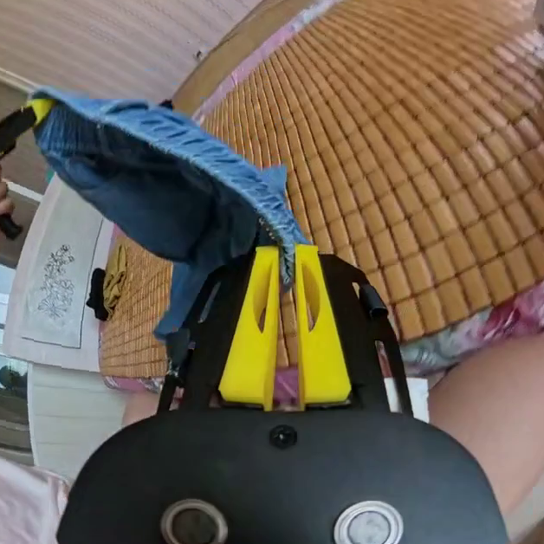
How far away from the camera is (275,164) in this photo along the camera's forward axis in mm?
342

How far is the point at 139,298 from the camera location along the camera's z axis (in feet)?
1.860

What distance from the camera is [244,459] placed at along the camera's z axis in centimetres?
4.4

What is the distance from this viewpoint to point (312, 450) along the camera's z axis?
4.5 cm

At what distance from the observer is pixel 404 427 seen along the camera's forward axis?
45 millimetres

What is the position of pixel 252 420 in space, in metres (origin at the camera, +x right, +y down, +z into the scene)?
(-0.005, 0.034, 0.051)

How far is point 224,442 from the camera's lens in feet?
0.154

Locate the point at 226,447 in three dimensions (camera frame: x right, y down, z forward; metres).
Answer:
(-0.010, 0.039, 0.046)

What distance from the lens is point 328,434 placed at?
0.047 meters

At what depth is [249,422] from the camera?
0.165 feet

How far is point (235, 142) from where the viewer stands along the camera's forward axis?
0.444 m
